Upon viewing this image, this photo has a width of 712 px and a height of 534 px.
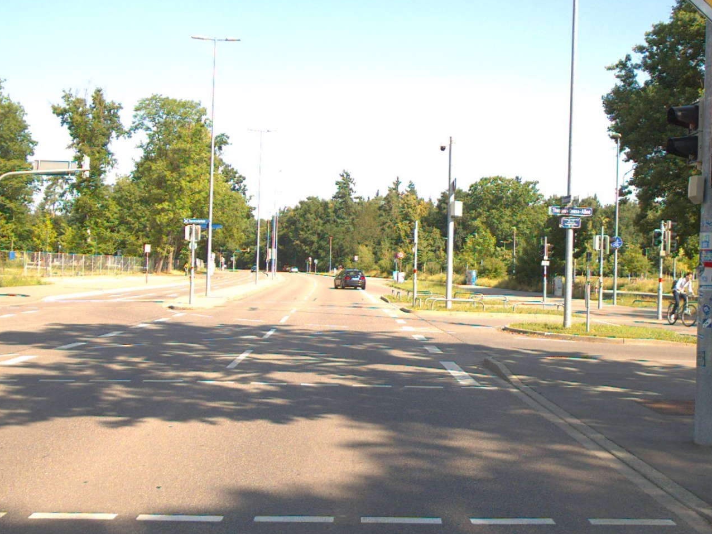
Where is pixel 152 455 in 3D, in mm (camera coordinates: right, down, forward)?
(-1641, 1447, 7312)

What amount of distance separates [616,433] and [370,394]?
342cm

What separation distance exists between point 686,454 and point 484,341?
39.5 feet

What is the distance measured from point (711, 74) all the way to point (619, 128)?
8871 mm

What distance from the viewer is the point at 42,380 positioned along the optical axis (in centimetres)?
1204

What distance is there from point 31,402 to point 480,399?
5.11 meters

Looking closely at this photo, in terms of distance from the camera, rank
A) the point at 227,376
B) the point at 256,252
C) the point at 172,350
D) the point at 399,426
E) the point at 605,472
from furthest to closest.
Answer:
the point at 256,252 → the point at 172,350 → the point at 227,376 → the point at 399,426 → the point at 605,472

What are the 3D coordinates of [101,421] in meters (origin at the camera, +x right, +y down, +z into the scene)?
(-2.51, 1.44, 8.93)

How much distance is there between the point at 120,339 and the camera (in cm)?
1903

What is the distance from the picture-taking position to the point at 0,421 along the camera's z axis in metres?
8.92

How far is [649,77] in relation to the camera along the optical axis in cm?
5655

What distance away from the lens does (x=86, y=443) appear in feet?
25.7

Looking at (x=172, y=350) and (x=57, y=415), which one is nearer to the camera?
(x=57, y=415)

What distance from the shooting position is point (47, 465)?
6952 mm

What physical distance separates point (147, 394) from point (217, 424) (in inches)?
90.9

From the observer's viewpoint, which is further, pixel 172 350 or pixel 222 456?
pixel 172 350

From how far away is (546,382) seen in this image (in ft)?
39.9

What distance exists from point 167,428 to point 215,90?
37.8 m

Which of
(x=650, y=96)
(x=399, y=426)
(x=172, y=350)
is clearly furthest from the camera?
(x=650, y=96)

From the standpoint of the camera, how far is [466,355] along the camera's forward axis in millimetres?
16249

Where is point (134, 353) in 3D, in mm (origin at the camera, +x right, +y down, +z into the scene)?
(-3846, 1434, 15785)

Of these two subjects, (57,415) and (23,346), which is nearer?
(57,415)

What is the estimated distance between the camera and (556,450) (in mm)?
7725
